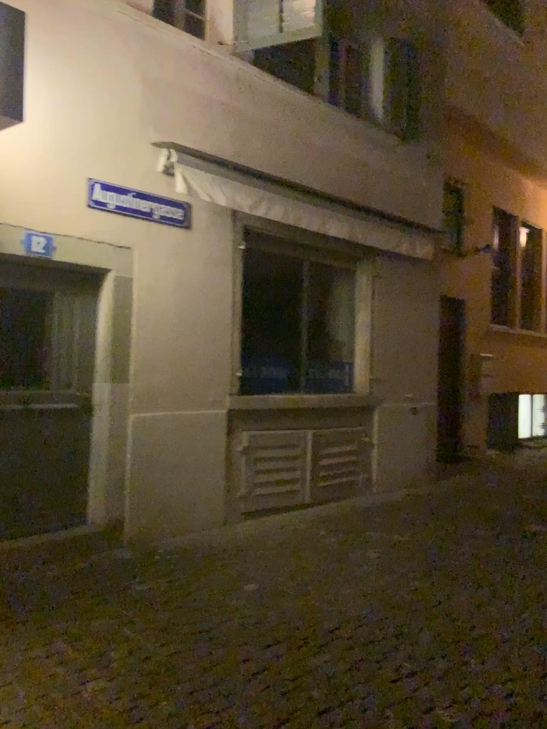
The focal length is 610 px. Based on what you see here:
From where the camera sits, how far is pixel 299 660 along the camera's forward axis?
3.07 metres

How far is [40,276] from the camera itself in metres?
4.36

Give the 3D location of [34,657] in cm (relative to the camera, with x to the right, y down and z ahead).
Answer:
(-116, 147, 297)

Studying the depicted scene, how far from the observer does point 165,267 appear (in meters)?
4.90

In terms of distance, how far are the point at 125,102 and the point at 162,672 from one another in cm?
392

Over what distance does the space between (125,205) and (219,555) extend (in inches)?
107

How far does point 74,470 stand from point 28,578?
34.8 inches

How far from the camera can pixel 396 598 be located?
3.90 meters

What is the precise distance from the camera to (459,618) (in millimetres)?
3660

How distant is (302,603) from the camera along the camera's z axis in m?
3.73

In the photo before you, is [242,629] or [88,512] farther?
[88,512]

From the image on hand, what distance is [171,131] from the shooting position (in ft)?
16.3

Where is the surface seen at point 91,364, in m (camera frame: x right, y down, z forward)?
(-1.35, 0.06, 4.56)

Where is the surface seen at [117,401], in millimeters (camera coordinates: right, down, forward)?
(-1193, 345, 4680)

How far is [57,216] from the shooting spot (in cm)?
429

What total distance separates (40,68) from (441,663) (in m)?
4.40

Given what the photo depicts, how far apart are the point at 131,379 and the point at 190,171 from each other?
5.64 feet

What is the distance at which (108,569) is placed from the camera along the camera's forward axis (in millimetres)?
4062

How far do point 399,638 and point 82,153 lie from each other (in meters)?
3.79
